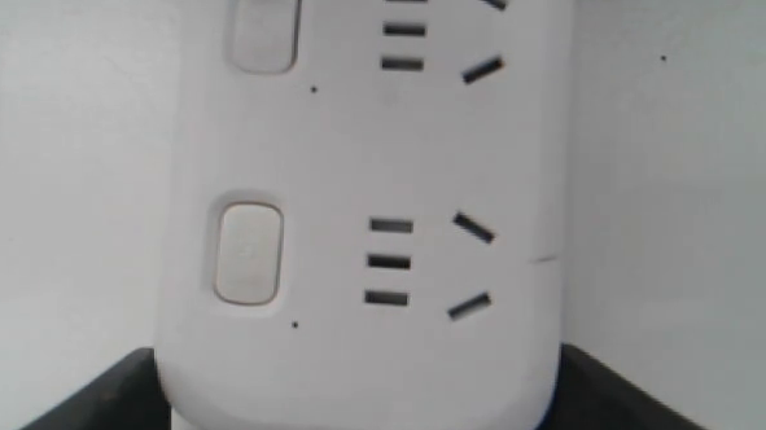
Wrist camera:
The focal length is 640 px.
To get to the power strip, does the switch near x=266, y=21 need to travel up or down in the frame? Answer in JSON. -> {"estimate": "down"}
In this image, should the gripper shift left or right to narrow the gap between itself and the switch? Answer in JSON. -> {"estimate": "left"}
